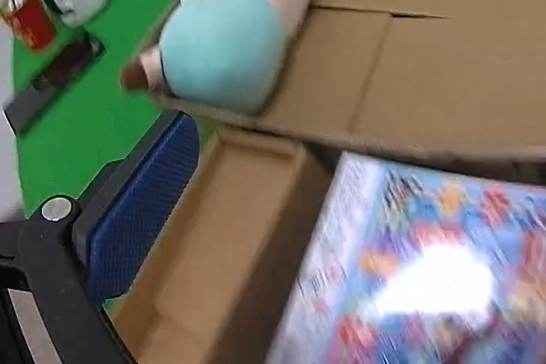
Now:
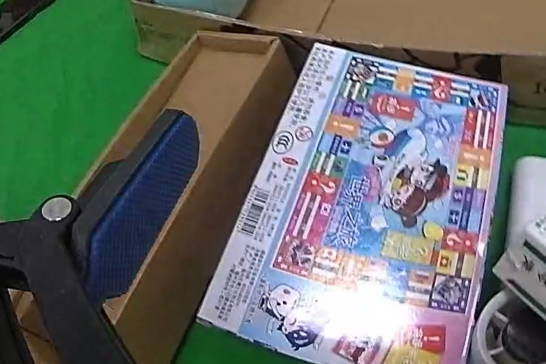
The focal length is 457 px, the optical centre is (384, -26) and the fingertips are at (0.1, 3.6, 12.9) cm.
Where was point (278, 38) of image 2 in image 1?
[303, 145]
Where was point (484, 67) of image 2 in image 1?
out of view
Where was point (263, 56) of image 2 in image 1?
[290, 163]
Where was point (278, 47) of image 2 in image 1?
[305, 152]
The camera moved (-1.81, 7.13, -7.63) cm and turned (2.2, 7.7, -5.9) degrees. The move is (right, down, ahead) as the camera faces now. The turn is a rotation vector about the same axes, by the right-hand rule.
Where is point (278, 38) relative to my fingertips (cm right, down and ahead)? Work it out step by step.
Same point in image 1: (303, 145)
Lens distortion: large, but it has little effect on this depth
Corrected for the turn = (303, 145) rotated by (-2.2, -7.7, 5.9) degrees = (217, 159)
Disparity in y = 159 − 38 = 121 px
Pixels from centre = 159 − (-26) = 185 px
Depth = (focal length × move down − pixels from centre × move ahead) / disparity = (457 × 7.13 − 185 × (-7.63)) / 121 = (3258.41 − (-1411.55)) / 121 = 4669.96 / 121 = 38.6 cm
Right of the camera ≈ -9.1 cm
Down from the camera ≈ 5.5 cm
From the fingertips = (right, down, depth) − fingertips = (-9.1, 5.5, 38.6) − (0.1, 3.6, 12.9) = (-9.2, 1.9, 25.7) cm
Is that point where the fingertips would close? no
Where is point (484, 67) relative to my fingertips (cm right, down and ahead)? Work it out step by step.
Same point in image 1: out of view, so can't triangulate
Depth ≈ 37.3 cm
Right of the camera ≈ 8.5 cm
Down from the camera ≈ 7.8 cm
From the fingertips = (right, down, depth) − fingertips = (8.5, 7.8, 37.3) − (0.1, 3.6, 12.9) = (8.4, 4.2, 24.4) cm
Is that point where the fingertips would close? no
